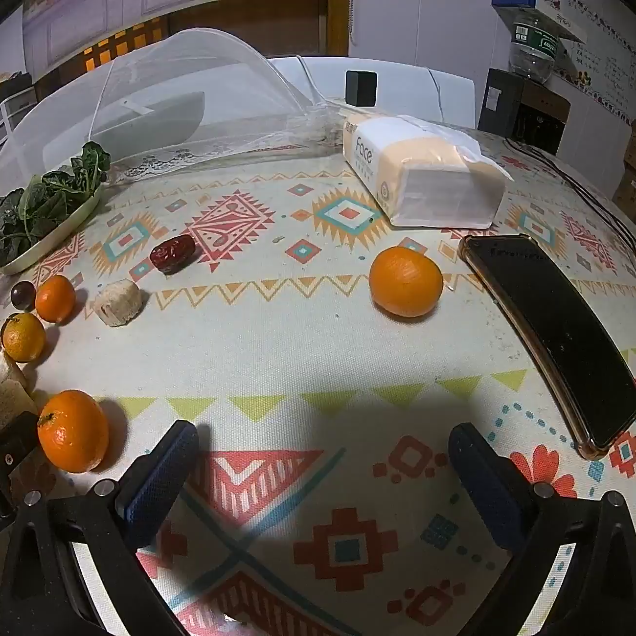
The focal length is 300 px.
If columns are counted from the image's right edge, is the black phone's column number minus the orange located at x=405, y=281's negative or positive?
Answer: Negative
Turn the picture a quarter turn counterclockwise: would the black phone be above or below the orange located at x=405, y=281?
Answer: Above
